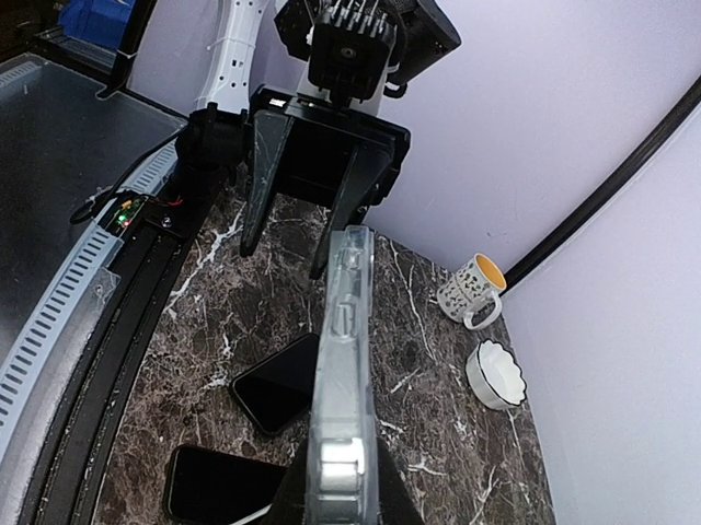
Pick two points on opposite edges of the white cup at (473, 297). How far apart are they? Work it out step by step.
Real span ≈ 13.2 cm
Endpoints: (452, 319), (499, 271)
Span in pixels = √((499 − 452)² + (319 − 271)²) = 67 px
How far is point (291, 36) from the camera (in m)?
0.276
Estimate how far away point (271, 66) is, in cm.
59.4
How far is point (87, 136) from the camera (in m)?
0.472
